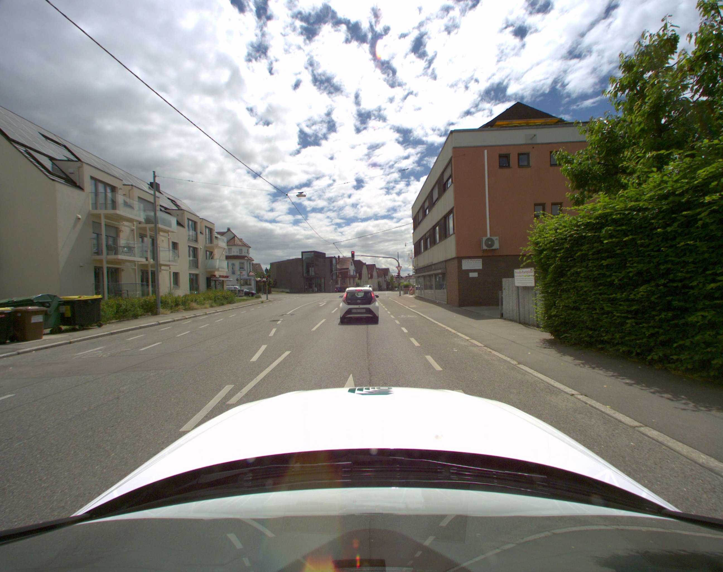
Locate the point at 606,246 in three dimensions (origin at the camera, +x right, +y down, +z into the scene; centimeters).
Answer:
(426, -66, 480)

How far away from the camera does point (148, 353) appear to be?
6.87m

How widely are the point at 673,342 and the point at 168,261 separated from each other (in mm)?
28353

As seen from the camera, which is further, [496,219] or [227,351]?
[496,219]

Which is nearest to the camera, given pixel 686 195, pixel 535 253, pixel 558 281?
pixel 686 195

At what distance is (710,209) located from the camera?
3.37 m

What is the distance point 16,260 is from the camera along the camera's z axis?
1438 centimetres

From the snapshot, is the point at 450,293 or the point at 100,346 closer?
the point at 100,346

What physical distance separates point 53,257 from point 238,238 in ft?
150

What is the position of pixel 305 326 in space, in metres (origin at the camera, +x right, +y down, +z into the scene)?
(-2.38, 1.60, 10.54)

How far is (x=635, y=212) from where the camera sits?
4.43 meters

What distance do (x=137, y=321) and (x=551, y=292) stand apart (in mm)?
16790

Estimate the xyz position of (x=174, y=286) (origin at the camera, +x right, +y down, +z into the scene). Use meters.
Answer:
(-17.49, 0.23, 24.65)

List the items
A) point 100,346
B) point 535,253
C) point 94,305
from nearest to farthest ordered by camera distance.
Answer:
point 535,253 < point 100,346 < point 94,305

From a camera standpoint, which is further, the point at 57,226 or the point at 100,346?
the point at 57,226

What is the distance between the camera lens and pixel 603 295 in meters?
4.91

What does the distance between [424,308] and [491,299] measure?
3.95 m

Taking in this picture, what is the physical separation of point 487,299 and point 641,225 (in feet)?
41.2

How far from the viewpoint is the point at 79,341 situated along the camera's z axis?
9.04 m

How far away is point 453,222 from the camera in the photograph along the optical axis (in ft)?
54.8

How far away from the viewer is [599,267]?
5121mm

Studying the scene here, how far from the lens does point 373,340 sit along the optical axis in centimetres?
754

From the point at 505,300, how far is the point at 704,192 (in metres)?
7.72
